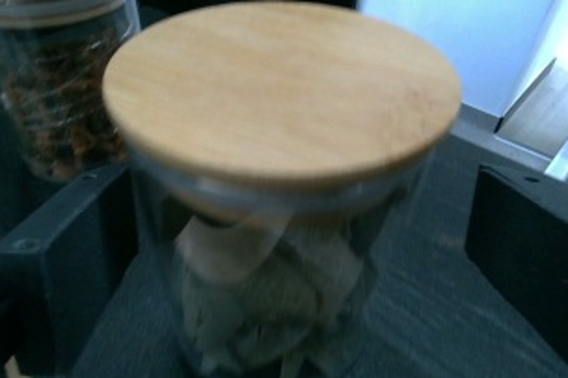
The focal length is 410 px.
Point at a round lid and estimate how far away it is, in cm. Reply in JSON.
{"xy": [276, 95], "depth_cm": 7.0}
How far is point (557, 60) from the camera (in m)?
2.165
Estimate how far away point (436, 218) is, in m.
0.164
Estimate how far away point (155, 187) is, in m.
0.074
